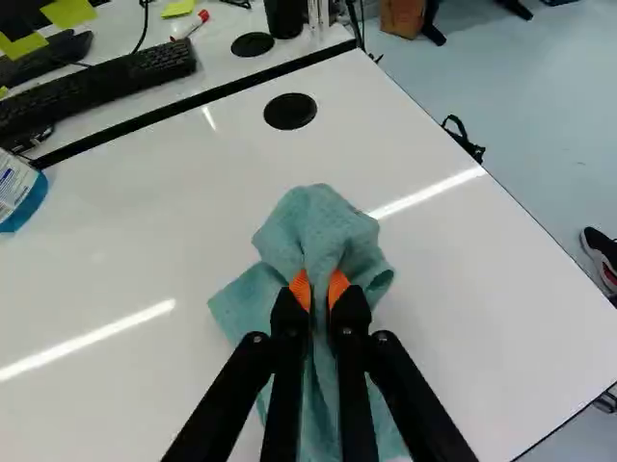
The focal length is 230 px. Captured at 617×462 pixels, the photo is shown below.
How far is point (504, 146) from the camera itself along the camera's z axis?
1.27m

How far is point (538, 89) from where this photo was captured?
1448mm

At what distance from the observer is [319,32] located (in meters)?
0.44

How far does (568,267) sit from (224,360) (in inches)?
15.39

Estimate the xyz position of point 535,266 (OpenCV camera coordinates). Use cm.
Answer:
(24.5, 3.1, 25.4)

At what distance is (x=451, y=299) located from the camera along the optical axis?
0.808 ft

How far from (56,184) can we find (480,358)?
626 millimetres

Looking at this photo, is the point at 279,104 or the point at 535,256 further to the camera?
the point at 279,104

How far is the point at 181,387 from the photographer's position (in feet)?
0.75

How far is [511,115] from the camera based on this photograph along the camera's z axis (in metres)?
1.37

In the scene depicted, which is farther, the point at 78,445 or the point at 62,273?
the point at 62,273

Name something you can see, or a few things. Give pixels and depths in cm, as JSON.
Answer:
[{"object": "keyboard", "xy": [106, 89], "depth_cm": 40.9}]

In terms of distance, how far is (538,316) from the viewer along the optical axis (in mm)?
233

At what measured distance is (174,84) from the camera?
434mm

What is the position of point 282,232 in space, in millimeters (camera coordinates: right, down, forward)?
(-26, -5, 172)

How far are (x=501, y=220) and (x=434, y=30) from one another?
2.22 m

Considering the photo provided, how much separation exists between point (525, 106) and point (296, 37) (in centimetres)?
167.5

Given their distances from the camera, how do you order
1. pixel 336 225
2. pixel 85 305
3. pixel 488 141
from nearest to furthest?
pixel 336 225 < pixel 85 305 < pixel 488 141
